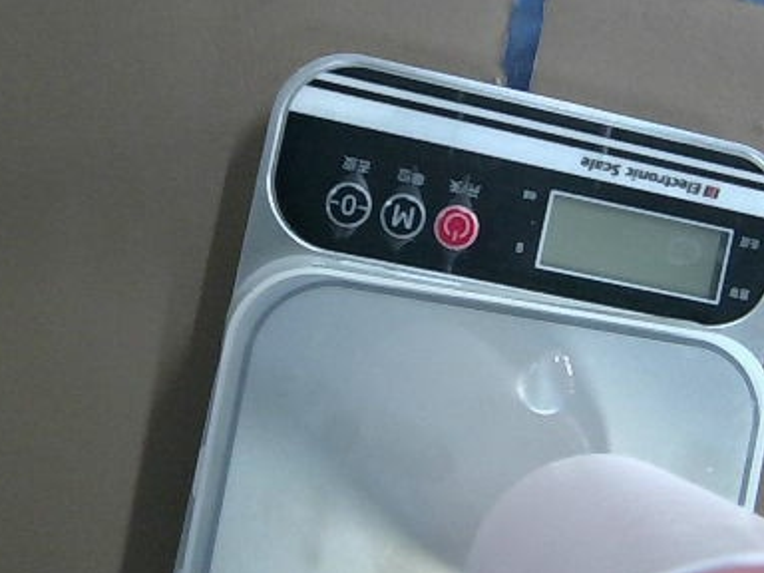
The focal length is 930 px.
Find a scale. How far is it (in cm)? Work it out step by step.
Location: (498, 283)
Opposite edges: (219, 367), (756, 481)
Apparent size = √((756 - 219)² + (481 - 367)²) = 549 px
Physical size ≈ 14.7 cm
Distance from the camera = focal length · physical size / apparent size = 930 · 14.7 / 549 = 24.9 cm
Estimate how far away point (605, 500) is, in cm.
20.4
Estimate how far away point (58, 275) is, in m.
0.25
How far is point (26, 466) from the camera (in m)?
0.24
